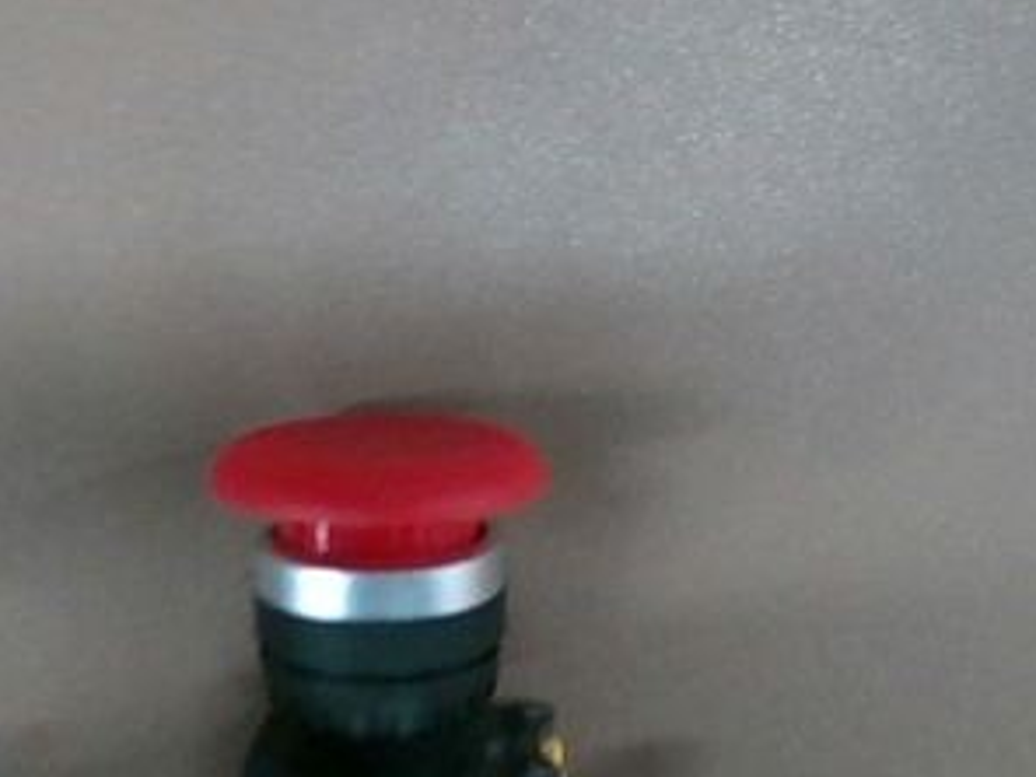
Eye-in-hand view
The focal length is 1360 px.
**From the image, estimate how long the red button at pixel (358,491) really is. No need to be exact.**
4 cm

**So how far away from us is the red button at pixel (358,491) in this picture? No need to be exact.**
16 cm

